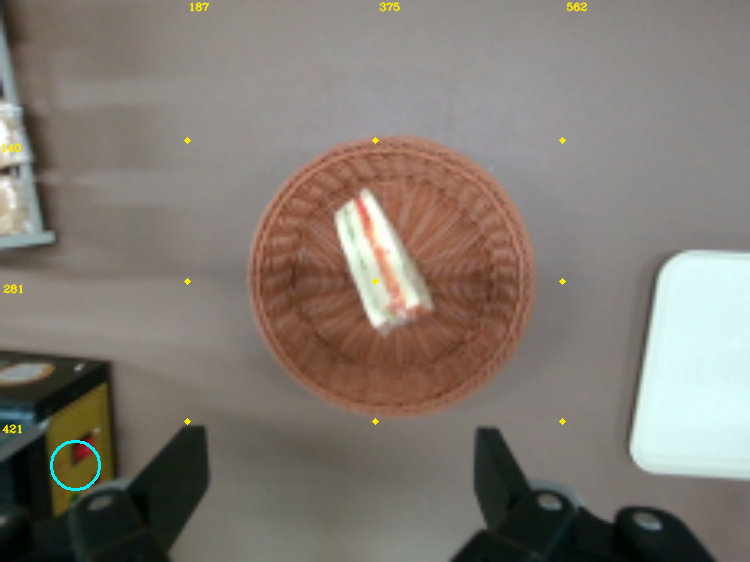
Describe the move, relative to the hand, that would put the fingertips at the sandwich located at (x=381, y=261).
About 1.7 cm right, 3.3 cm up and 26.3 cm forward.

